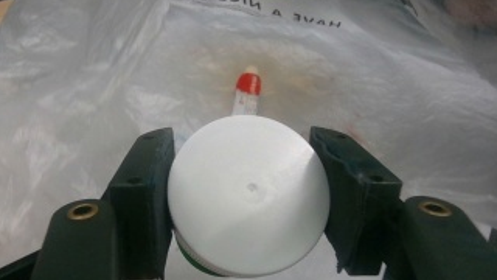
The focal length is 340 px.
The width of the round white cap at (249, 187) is 4.5 cm.
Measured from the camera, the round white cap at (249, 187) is 9.5 cm away.
